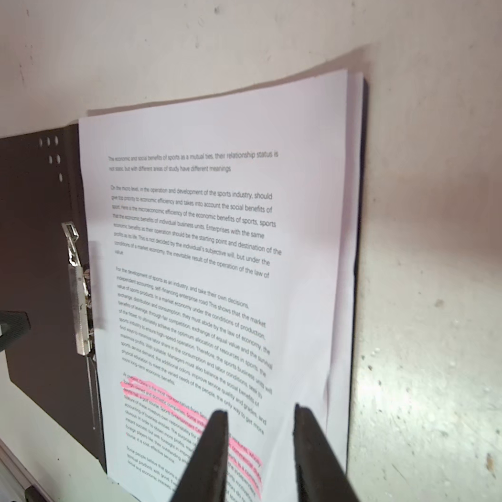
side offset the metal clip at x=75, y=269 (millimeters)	158 left
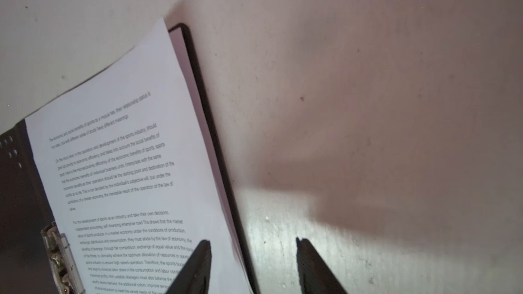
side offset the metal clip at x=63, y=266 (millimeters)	205 left
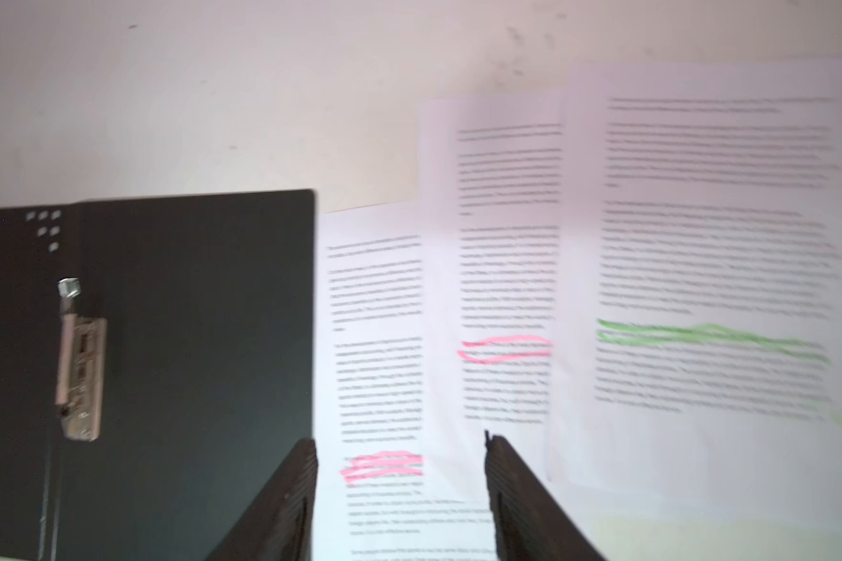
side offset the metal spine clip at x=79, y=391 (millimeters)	281 left
